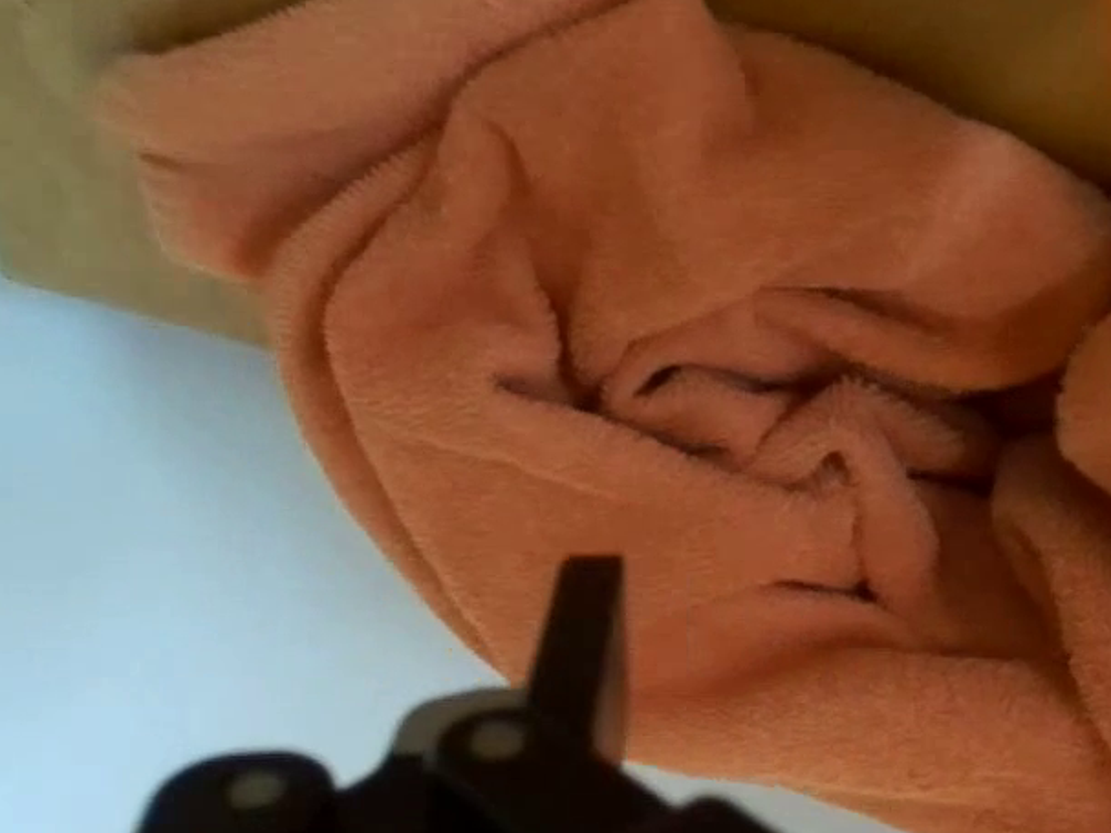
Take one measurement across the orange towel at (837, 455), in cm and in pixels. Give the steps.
Physical span: about 16.5 cm
Edges: (696, 773), (985, 126)
Apparent span = sqrt((985 - 696)^2 + (773 - 126)^2) = 709 px
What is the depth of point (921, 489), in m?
0.362
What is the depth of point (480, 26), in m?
0.262
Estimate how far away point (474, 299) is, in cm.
30.0
